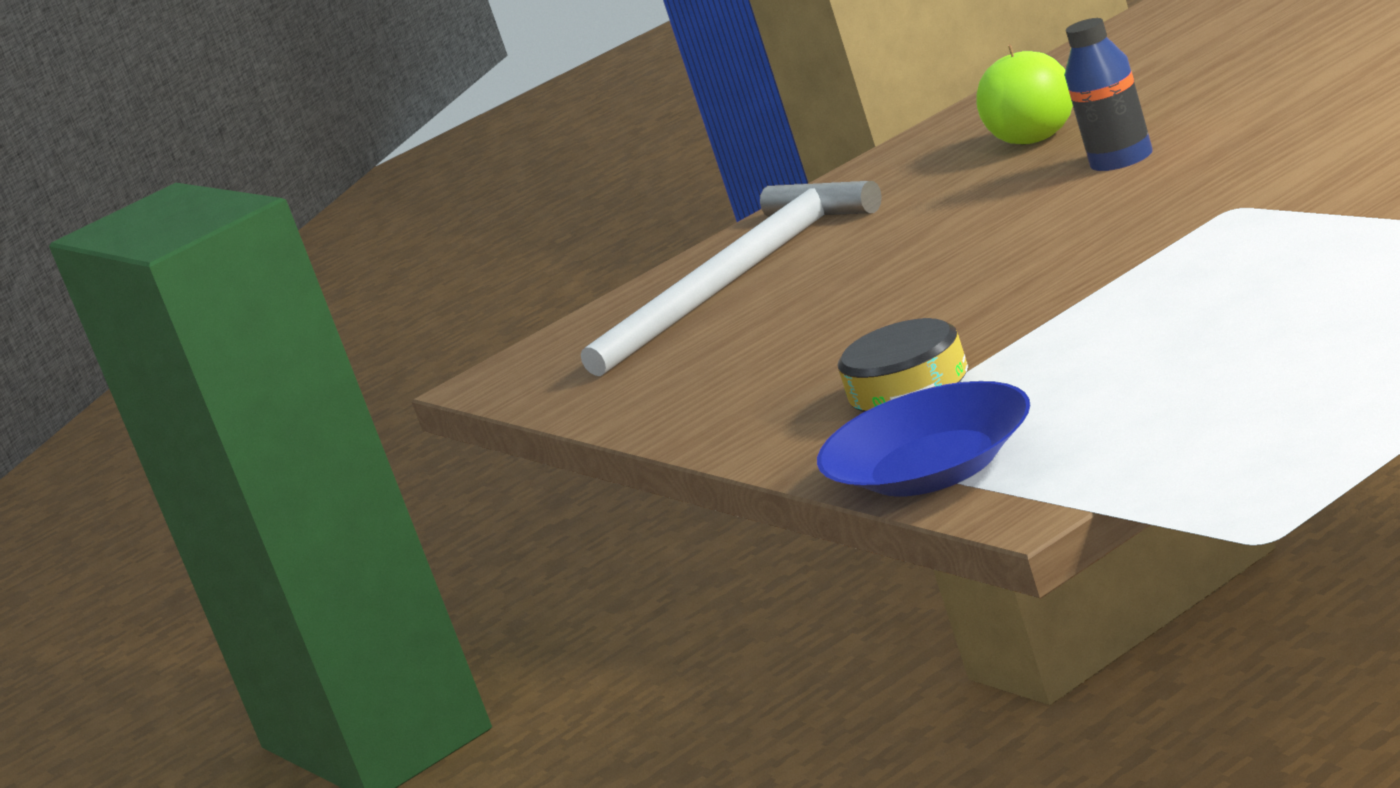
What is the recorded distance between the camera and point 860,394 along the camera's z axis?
6.378ft

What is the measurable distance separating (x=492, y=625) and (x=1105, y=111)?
1960 mm

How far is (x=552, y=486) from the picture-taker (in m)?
4.436

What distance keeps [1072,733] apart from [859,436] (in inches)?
56.56

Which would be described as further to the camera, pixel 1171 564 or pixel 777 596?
pixel 777 596

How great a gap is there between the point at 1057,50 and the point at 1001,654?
950 mm

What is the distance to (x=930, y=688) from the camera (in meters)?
3.439

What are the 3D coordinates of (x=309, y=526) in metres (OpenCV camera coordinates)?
(-0.480, 0.163, 3.529)

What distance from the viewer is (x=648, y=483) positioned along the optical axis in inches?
79.59

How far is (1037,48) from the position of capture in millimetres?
3173

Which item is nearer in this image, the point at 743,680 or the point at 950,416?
the point at 950,416

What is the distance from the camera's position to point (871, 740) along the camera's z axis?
132.57 inches

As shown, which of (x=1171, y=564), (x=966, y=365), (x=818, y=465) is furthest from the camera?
(x=1171, y=564)

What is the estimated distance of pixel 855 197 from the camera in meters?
2.341

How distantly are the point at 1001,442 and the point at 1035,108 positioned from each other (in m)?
0.628

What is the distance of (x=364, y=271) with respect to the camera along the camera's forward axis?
5.867 meters

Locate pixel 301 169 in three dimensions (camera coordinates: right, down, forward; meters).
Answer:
(-0.885, -0.499, 6.374)
